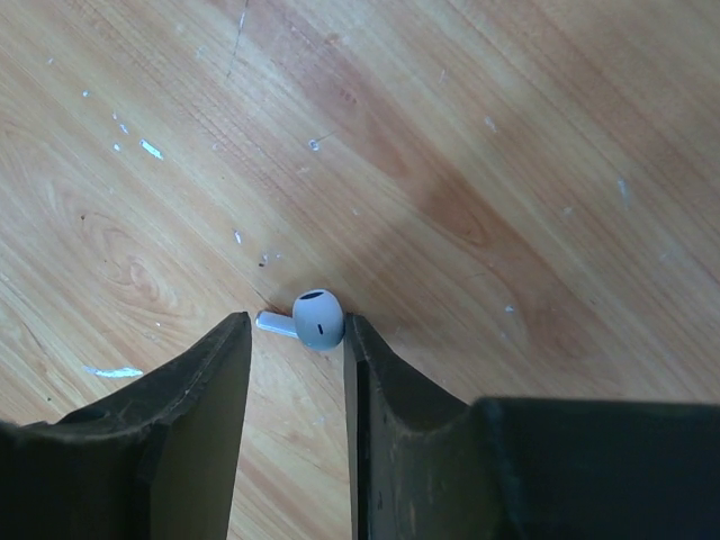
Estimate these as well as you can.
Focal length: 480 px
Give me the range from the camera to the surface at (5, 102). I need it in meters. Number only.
0.151
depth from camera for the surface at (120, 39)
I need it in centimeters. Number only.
13.0
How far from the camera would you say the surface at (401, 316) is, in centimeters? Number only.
14.7
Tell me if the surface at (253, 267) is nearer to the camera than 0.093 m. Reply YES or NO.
NO
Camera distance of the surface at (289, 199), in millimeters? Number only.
139
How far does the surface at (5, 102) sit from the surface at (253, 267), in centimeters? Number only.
10.3
